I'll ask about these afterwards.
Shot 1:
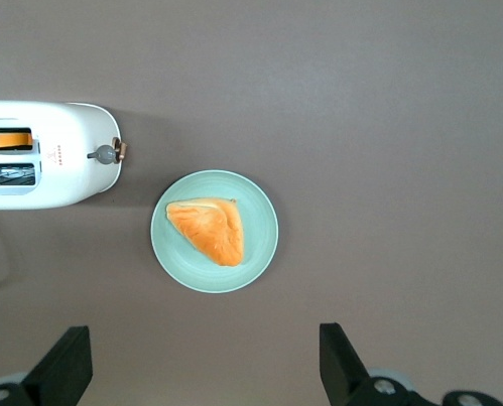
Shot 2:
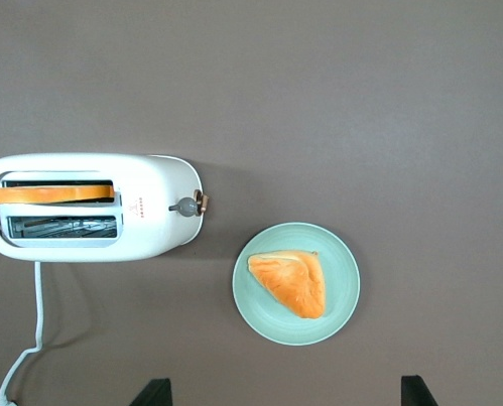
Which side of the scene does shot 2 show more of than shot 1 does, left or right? left
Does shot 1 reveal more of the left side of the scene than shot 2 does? no
